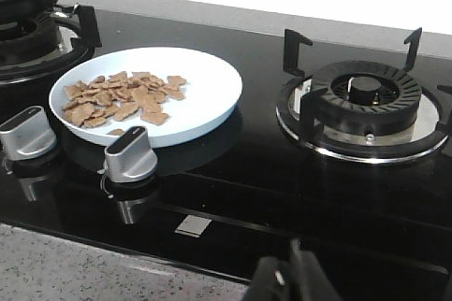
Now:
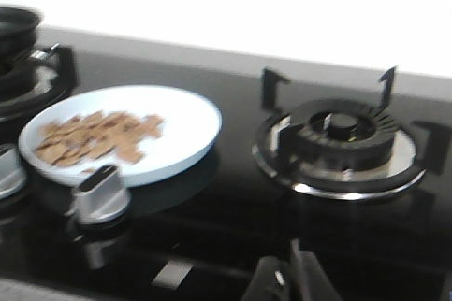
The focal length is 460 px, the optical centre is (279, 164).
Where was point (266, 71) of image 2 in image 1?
[288, 32]
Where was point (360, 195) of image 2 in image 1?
[383, 160]
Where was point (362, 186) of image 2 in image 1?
[385, 150]
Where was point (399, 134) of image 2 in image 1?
[423, 98]
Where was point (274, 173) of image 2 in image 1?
[297, 136]
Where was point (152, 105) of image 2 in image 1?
[174, 66]
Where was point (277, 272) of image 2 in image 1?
on the gripper
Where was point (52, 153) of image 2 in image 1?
[80, 114]
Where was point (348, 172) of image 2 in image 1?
[371, 136]
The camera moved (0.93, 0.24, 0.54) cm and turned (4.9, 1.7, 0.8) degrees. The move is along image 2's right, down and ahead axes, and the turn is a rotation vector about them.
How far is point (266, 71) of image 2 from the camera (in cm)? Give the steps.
Same point in image 1: (288, 32)
Lens distortion: small
With the camera's turn undone = (288, 32) rotated by (-4.9, -1.7, -0.8) degrees = (273, 74)
Parallax in x = 273 - 266 = 7 px, too small to triangulate
Depth: about 50.3 cm
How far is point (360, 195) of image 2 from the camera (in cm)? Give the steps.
Same point in image 1: (383, 160)
Lens distortion: small
With the camera's turn undone = (383, 160) rotated by (-4.9, -1.7, -0.8) degrees = (369, 198)
Parallax in x = 369 - 360 = 9 px, too small to triangulate
Depth: about 40.9 cm
